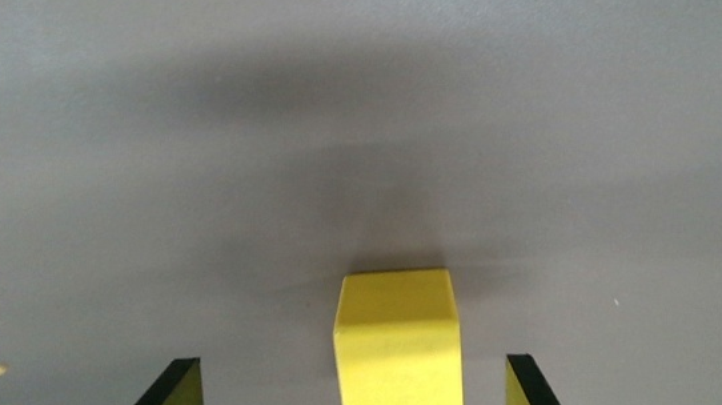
Q: Side offset from my fingertips to the small bright yellow cube? Measure in centimetres.
A: right: 1.5 cm
Q: Along the approach direction, how far must the gripper still advance to reach the small bright yellow cube? Measure in centimetres.
A: roughly 3.5 cm
